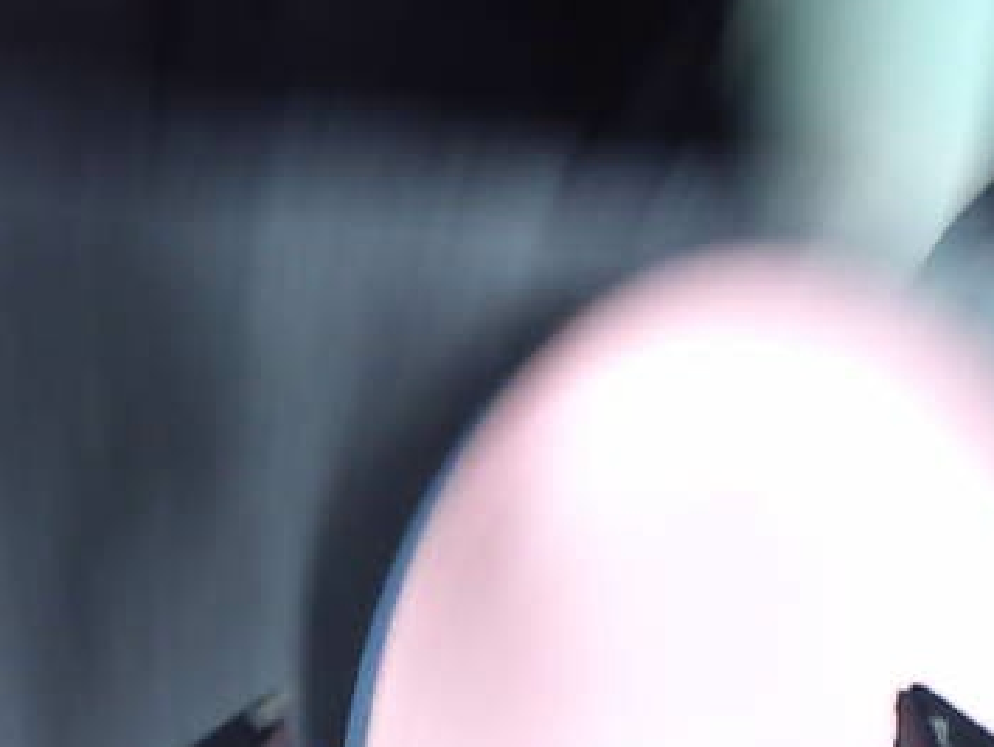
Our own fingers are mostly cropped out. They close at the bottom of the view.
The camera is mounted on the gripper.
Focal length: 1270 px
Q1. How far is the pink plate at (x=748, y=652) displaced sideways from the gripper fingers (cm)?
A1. About 3.1 cm to the right, I think.

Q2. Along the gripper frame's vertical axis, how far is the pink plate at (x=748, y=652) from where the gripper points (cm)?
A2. It's 6.9 cm down in the gripper's frame.

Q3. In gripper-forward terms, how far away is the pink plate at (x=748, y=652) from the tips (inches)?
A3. 5.2 in more.

